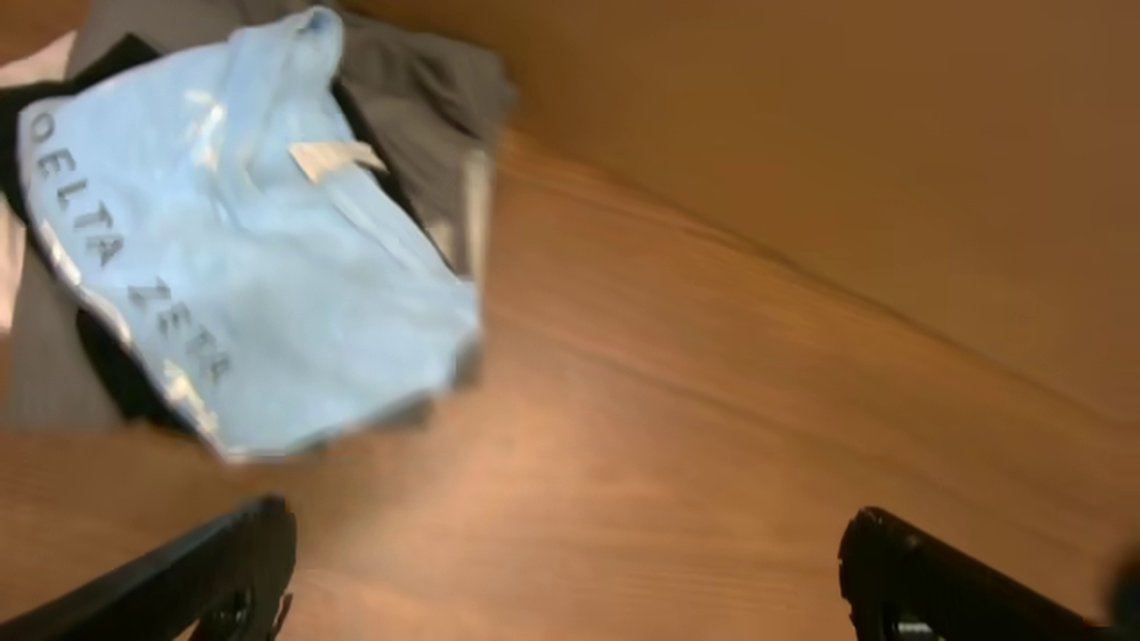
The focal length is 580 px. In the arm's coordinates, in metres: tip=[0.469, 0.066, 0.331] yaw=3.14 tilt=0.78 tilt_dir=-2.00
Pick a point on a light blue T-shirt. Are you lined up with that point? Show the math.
Light blue T-shirt: pixel (268, 283)
Going straight down, the gripper lands at: (384, 478)
Error right in the picture ≈ -0.075 m
Error up in the picture ≈ 0.098 m
Picture right, in the arm's axes = (cos(yaw), sin(yaw)) = (cos(3.14), sin(3.14)) = (-1.000, 0.002)
Picture up, in the arm's axes = (-sin(yaw), cos(yaw)) = (-0.002, -1.000)
Move = error right × picture right + error up × picture up = -0.075 × (-1.000, 0.002) + 0.098 × (-0.002, -1.000) = (0.075, -0.098) m
Target = tip + move = (0.469, 0.066) + (0.075, -0.098) = (0.544, -0.032) m
Length of the move = √(0.075² + (-0.098)²) = 0.123 m
Lined up (within 0.02 m)? 0.123 ≥ 0.02, so no
